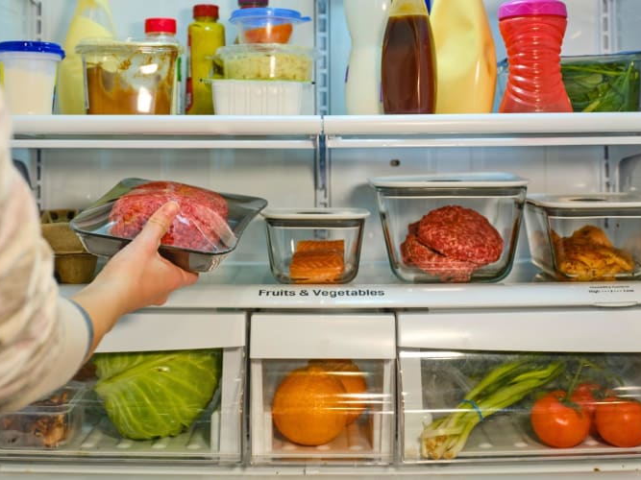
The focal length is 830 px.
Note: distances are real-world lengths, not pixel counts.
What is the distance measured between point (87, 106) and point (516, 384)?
0.85 metres

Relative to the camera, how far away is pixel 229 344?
4.33ft

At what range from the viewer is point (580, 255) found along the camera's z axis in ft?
4.65

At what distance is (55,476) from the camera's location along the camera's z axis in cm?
136

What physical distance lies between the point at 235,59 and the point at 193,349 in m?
0.49

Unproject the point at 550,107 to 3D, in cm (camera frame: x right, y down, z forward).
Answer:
(39, -23, 141)

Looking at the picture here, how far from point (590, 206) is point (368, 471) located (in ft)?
1.89

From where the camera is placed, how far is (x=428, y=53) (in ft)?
4.54

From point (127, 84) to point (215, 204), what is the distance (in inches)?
10.1

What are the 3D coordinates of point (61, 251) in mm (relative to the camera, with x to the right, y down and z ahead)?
(-440, 19, 1399)

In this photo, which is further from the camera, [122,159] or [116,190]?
[122,159]

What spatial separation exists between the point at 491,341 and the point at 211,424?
473 millimetres

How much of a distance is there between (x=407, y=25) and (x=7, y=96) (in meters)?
0.67

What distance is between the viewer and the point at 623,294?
1.34 m

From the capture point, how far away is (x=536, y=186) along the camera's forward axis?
1696mm

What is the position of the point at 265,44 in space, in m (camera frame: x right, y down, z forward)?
(-0.09, -0.33, 1.38)

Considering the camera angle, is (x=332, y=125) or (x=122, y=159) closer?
(x=332, y=125)

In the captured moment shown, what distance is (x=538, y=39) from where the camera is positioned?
1.42 m

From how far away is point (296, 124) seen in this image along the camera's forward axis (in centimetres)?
128

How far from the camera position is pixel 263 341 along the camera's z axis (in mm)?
1316
